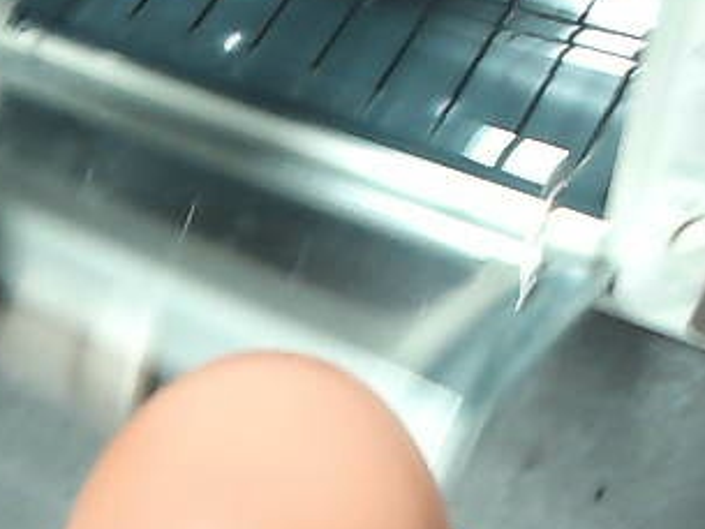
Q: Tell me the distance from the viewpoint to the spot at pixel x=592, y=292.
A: 36.2 centimetres
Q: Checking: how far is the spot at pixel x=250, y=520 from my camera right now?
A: 8.9 centimetres
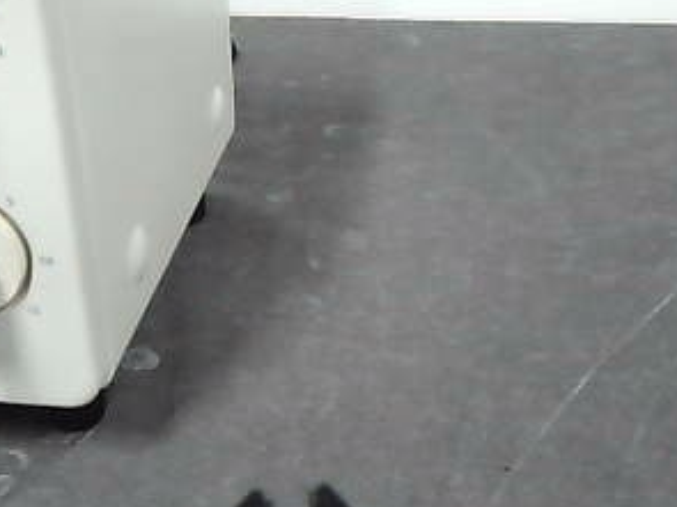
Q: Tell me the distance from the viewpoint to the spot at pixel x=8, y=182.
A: 26.2 centimetres
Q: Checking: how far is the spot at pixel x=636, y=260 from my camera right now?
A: 43.0 centimetres
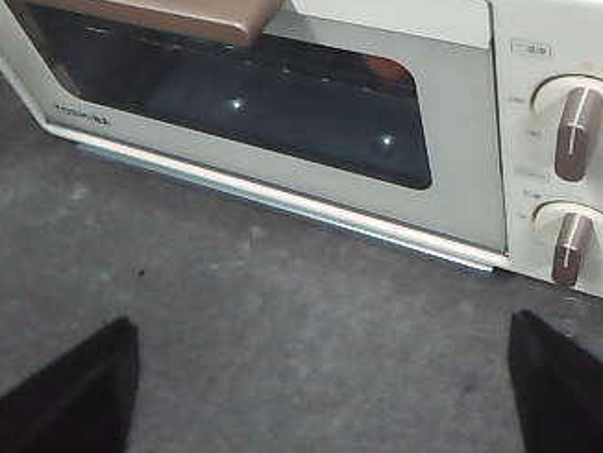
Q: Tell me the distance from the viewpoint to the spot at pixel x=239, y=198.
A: 49.3 centimetres
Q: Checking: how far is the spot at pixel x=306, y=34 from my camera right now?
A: 32.1 centimetres
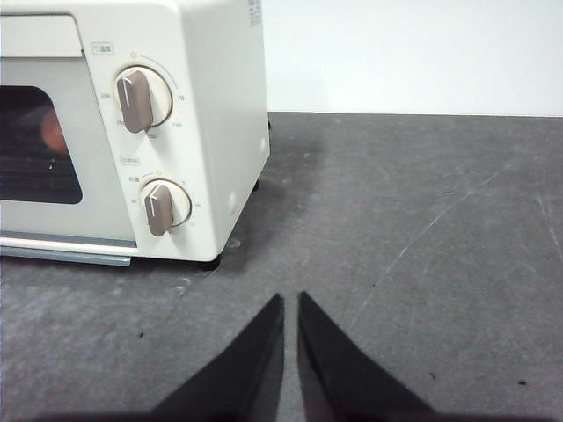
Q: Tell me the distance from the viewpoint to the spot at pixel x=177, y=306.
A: 30.0 centimetres
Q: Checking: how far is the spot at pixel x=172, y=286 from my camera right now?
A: 32.0 centimetres
